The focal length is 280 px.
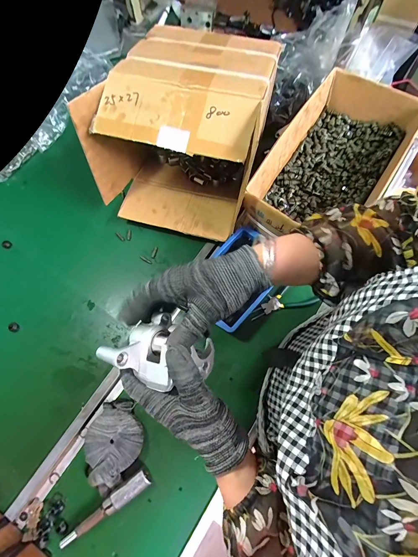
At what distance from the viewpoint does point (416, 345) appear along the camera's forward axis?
18.1 cm

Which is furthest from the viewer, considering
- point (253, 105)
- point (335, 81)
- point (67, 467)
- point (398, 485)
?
point (335, 81)

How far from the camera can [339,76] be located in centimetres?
63.6

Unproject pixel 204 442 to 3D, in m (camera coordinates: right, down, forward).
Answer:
(-0.004, 0.147, 0.248)

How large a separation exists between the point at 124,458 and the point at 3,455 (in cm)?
24.2

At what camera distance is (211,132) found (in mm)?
470

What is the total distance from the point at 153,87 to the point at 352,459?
1.893 ft

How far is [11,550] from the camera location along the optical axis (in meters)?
0.445

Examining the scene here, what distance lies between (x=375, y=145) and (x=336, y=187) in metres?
0.132

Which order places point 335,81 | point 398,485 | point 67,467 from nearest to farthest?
point 398,485 → point 67,467 → point 335,81

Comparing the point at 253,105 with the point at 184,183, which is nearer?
the point at 253,105

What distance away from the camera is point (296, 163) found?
0.666 m

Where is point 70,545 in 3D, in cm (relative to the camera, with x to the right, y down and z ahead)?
(-23.6, 45.4, 47.3)

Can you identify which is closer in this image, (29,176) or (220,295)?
(220,295)

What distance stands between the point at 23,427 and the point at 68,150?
2.239 feet

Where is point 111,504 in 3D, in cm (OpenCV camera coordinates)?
(-16.6, 38.3, 47.2)

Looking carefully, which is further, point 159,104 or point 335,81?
point 335,81

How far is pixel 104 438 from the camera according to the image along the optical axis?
1.662 feet

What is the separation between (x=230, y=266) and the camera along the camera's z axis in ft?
0.867

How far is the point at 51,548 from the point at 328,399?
0.577m

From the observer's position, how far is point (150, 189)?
2.230ft

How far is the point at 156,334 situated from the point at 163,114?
0.390 m

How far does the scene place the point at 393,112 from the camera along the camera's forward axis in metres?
0.631
